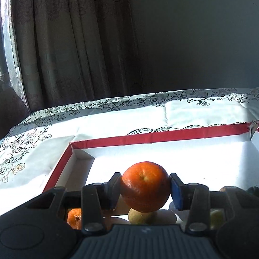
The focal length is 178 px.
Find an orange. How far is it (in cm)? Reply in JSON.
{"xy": [145, 185], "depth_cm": 12.5}
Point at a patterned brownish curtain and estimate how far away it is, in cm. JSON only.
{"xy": [60, 42], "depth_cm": 62.5}
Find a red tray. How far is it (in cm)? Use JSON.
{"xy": [155, 135], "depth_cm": 27.6}
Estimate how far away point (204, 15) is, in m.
0.930
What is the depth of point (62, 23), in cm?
60.7
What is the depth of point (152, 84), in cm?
124.9
